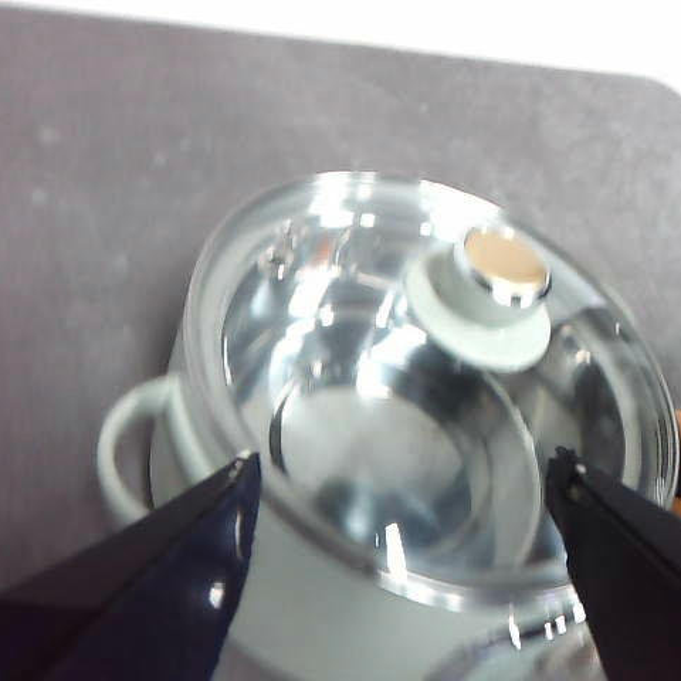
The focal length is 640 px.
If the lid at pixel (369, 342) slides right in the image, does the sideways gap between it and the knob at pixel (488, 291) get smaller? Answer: Yes.
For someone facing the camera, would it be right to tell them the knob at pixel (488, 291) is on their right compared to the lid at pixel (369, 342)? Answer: No.
